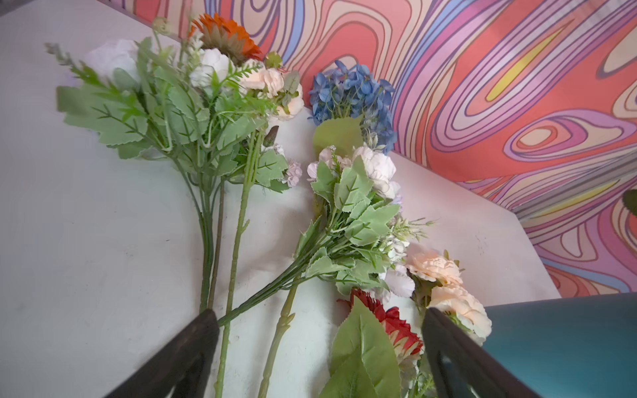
What's the spacing between the jaw tips and the green stem near (286,318)? Roughly is fine. Answer in a sentence.
The separation between the fingertips and the green stem near (286,318) measures 13 cm.
